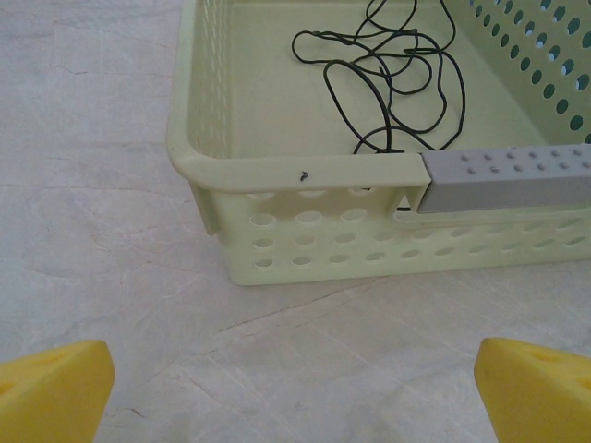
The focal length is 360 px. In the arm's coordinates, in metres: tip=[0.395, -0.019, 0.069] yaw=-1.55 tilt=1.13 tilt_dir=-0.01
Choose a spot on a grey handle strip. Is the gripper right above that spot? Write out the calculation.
Grey handle strip: at (504, 180)
Spot straight below the gripper: (285, 404)
Gap right in the picture ≈ 0.051 m
Gap up in the picture ≈ 0.033 m
Picture right, in the arm's axes = (cos(yaw), sin(yaw)) = (cos(-1.55), sin(-1.55)) = (0.021, -1.000)
Picture up, in the arm's axes = (-sin(yaw), cos(yaw)) = (1.000, 0.021)
Move = gap right * picture right + gap up * picture up = 0.051 * (0.021, -1.000) + 0.033 * (1.000, 0.021) = (0.034, -0.050) m
New position = tip + move = (0.395, -0.019) + (0.034, -0.050) = (0.429, -0.069) m
Length of the move = sqrt(0.034^2 + (-0.050)^2) = 0.060 m
Lined up (within 0.02 m)? 0.060 >= 0.02, so no
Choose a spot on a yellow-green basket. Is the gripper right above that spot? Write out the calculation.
Yellow-green basket: at (276, 171)
Spot straight below the gripper: (285, 404)
Gap right in the picture ≈ -0.005 m
Gap up in the picture ≈ 0.034 m
Picture right, in the arm's axes = (cos(yaw), sin(yaw)) = (cos(-1.55), sin(-1.55)) = (0.021, -1.000)
Picture up, in the arm's axes = (-sin(yaw), cos(yaw)) = (1.000, 0.021)
Move = gap right * picture right + gap up * picture up = -0.005 * (0.021, -1.000) + 0.034 * (1.000, 0.021) = (0.034, 0.006) m
New position = tip + move = (0.395, -0.019) + (0.034, 0.006) = (0.429, -0.013) m
Length of the move = sqrt(0.034^2 + 0.006^2) = 0.035 m
Lined up (within 0.02 m)? 0.035 >= 0.02, so no
